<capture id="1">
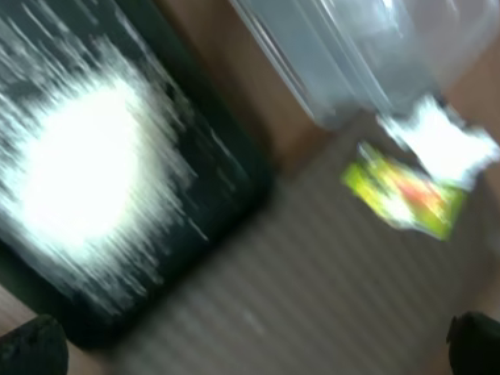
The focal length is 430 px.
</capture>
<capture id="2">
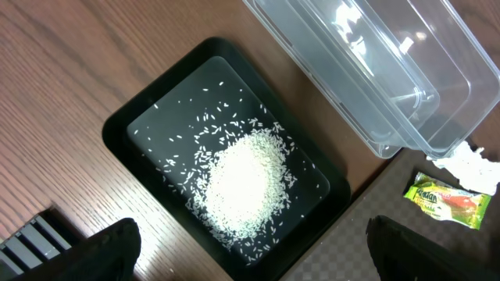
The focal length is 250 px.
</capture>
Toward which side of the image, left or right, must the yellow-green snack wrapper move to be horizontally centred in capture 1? left
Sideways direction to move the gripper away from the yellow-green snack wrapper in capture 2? left
